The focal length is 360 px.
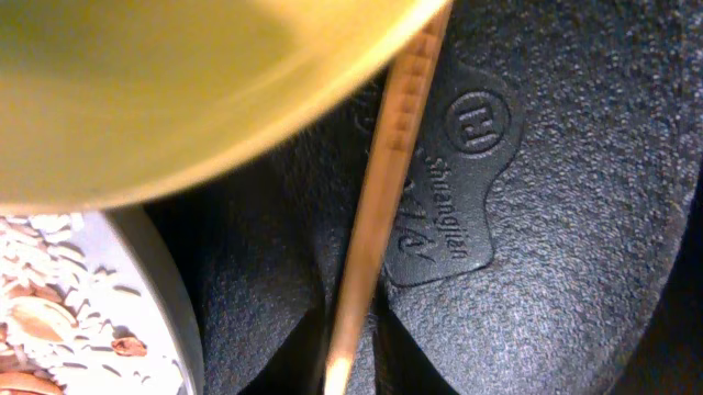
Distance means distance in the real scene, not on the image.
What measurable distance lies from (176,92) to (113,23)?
2.0 cm

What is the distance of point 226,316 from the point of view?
0.323 ft

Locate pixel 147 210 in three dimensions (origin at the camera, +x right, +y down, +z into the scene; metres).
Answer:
(-0.051, 0.003, 0.089)

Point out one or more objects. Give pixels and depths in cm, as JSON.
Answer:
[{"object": "black round tray", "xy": [615, 165], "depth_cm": 7.6}]

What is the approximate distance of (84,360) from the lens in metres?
0.104

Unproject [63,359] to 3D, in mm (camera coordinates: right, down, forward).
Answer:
(-84, 48, 104)

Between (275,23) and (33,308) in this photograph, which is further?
(33,308)

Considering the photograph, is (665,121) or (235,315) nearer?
(665,121)

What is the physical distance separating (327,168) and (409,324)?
46mm

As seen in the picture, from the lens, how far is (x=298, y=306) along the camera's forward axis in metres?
0.093

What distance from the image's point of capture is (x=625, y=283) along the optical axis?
0.086 meters

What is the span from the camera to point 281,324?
0.098m

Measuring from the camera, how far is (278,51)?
0.231ft

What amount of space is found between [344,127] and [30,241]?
8.5cm

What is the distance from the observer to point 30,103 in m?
0.086

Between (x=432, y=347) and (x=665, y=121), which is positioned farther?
(x=432, y=347)

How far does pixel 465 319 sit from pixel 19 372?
13.0 cm

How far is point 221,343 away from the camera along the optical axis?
103 mm
